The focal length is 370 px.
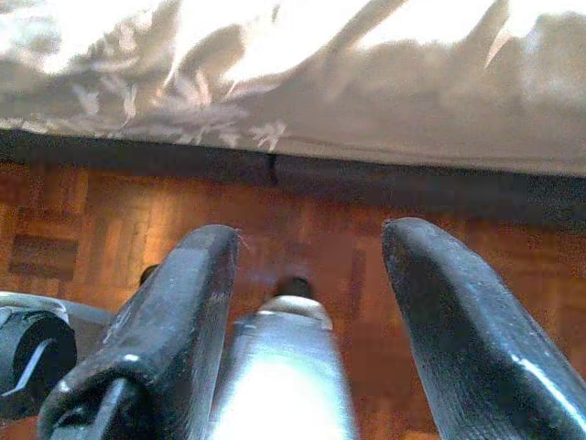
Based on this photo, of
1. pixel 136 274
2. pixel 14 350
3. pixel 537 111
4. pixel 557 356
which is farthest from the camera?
pixel 136 274

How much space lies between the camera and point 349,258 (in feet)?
2.333

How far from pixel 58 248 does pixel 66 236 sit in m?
0.030

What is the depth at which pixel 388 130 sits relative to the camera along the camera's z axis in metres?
0.393

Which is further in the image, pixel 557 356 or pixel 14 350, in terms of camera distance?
pixel 14 350

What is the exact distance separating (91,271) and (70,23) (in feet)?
1.788

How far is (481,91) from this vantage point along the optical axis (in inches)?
12.88

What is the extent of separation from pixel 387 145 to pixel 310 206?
1.010ft

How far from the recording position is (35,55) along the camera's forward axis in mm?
309

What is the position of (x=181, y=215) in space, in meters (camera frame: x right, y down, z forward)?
(-0.215, 0.002, 0.714)

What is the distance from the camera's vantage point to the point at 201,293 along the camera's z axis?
0.064 m

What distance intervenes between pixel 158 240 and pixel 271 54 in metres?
0.507

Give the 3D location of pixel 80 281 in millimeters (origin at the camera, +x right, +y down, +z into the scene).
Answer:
(-413, 131, 711)

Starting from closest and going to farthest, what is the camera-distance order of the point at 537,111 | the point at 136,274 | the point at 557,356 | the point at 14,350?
the point at 557,356 → the point at 14,350 → the point at 537,111 → the point at 136,274

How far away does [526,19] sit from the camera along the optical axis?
0.288 m

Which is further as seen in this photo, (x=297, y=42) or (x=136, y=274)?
(x=136, y=274)

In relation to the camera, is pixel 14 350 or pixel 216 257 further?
pixel 14 350

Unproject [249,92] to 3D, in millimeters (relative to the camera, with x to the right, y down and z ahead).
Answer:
(-40, -114, 341)

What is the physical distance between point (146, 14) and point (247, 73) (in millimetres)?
89

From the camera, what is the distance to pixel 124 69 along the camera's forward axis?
32.1 cm

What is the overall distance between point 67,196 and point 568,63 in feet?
2.617

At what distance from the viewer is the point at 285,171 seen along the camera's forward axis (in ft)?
1.882

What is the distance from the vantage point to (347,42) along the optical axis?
296mm
